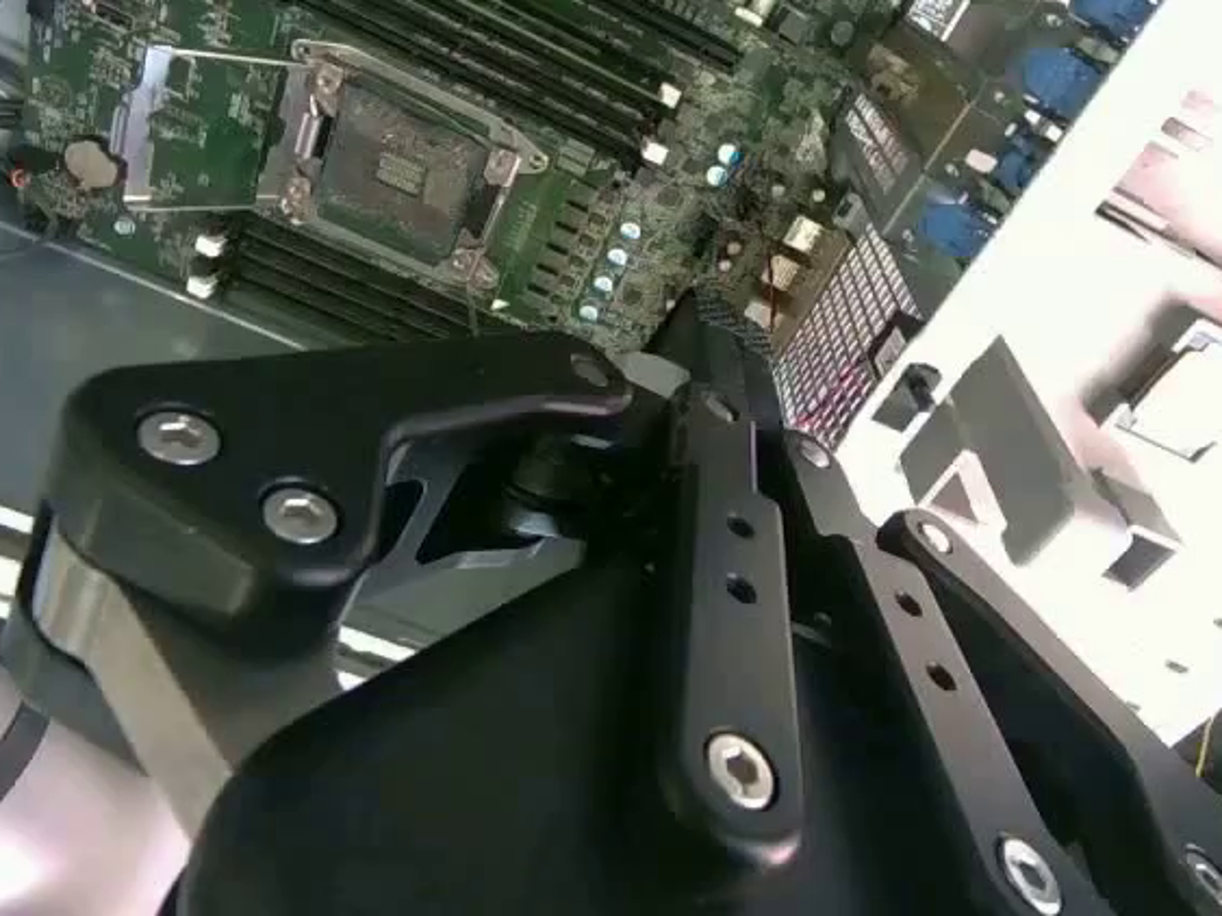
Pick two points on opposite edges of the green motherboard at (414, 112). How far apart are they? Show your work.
Physical size: about 31.9 cm
Edge pixels: (27, 112), (836, 112)
Size in pixels = 836 - 27 = 809 px
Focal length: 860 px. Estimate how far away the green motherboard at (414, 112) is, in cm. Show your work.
Distance from the camera = focal length * physical size / size in pixels = 860 * 31.9 / 809 = 33.9 cm
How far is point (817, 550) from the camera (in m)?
0.108
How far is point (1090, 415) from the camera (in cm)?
40.1
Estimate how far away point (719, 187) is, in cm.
34.4
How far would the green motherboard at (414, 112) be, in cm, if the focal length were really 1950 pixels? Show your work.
Distance from the camera = focal length * physical size / size in pixels = 1950 * 31.9 / 809 = 76.9 cm
